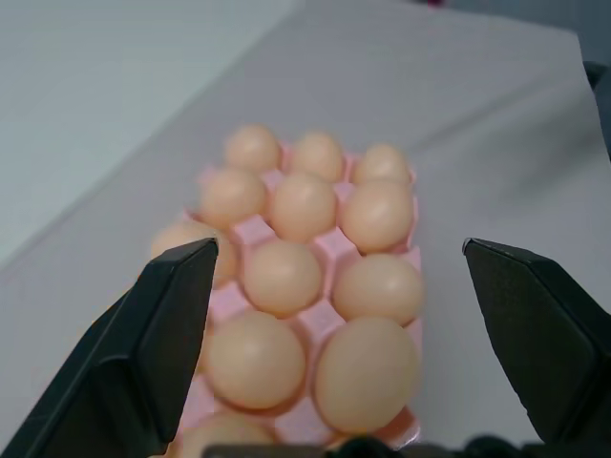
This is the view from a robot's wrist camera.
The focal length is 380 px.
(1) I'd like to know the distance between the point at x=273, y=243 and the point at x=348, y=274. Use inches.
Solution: 1.6
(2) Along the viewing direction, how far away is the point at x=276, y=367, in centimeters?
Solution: 14.7
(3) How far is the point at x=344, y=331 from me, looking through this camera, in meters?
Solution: 0.159
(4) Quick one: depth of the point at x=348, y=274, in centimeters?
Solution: 18.4
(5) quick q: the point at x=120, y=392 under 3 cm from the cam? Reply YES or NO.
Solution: NO.
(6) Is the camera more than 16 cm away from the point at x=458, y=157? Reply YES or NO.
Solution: YES.
